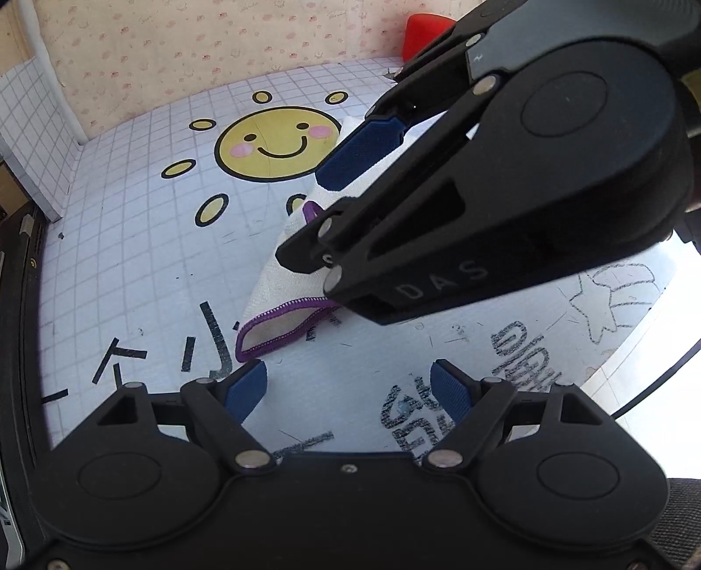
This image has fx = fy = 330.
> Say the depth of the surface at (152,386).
approx. 15.8 centimeters
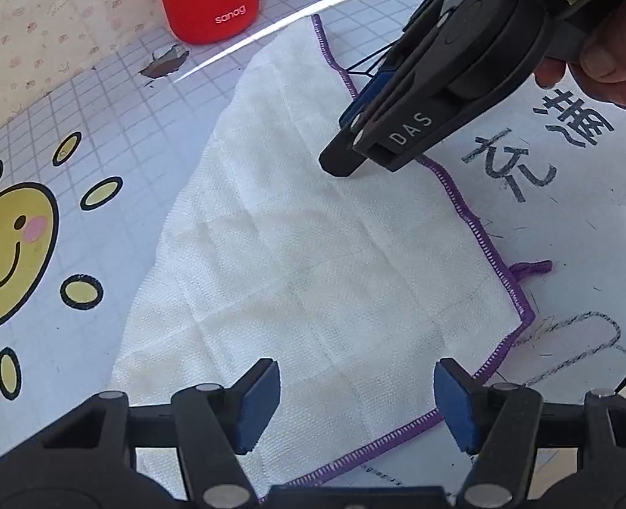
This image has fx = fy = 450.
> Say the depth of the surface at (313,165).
approx. 24.3 centimeters
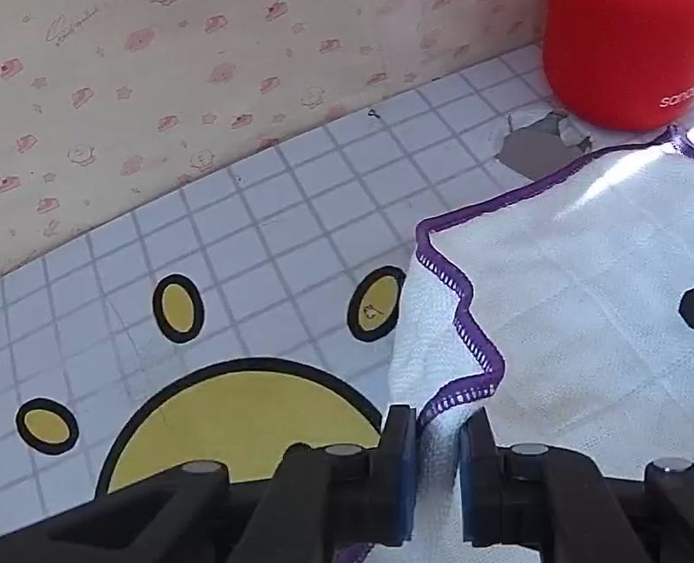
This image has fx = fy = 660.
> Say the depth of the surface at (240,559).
approx. 7.1 centimeters
